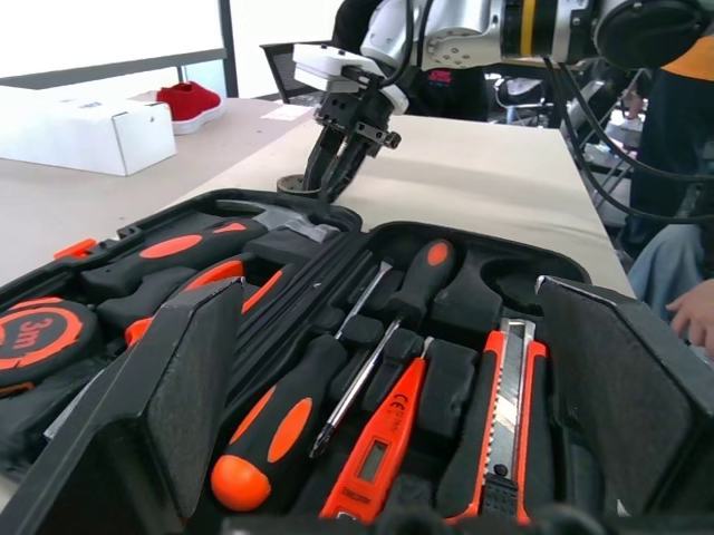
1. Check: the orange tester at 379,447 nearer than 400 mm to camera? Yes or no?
Yes.
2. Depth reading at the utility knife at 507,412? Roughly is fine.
About 182 mm.
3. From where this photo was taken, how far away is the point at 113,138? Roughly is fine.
About 452 mm.
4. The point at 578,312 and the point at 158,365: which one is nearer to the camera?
The point at 158,365.
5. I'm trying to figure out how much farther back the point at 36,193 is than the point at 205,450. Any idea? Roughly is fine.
About 345 mm.
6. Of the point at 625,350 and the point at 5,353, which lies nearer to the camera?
The point at 625,350.
